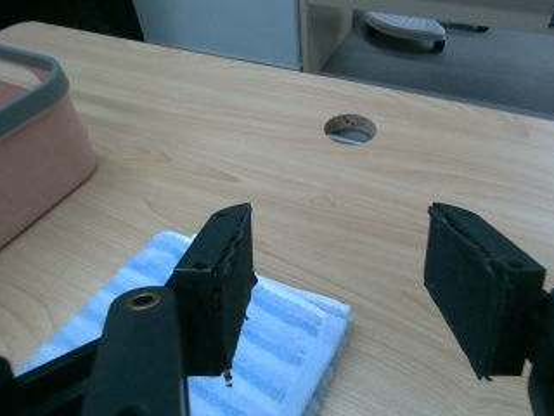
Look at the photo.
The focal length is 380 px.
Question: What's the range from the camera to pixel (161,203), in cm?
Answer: 30.7 cm

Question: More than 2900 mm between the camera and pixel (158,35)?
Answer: no

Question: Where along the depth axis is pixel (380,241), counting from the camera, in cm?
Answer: 26.2 cm

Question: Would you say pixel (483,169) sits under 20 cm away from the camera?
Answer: no

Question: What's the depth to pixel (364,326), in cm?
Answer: 22.1 cm

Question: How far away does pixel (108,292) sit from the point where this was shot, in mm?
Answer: 228 mm

